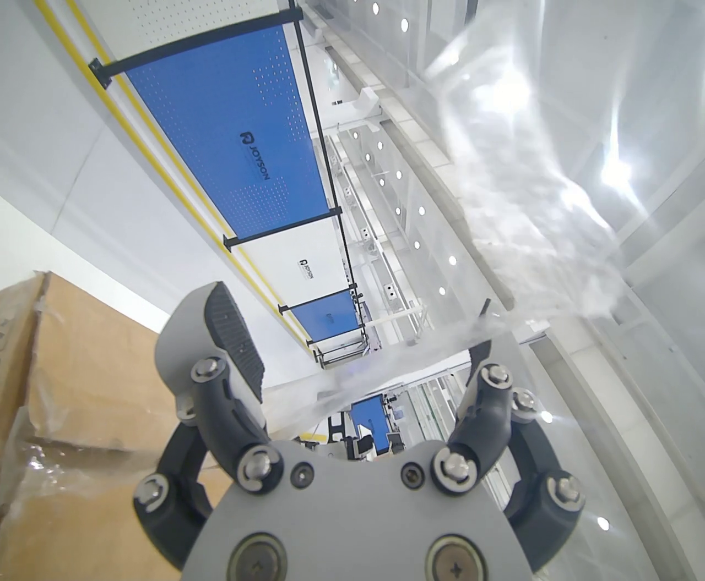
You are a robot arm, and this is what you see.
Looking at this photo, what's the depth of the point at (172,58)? About 1.41 m
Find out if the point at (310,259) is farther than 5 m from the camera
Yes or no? No
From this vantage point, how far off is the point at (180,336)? About 0.08 m
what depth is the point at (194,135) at About 1.77 m
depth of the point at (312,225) About 2.66 m
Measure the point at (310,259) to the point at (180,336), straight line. About 3.04 m
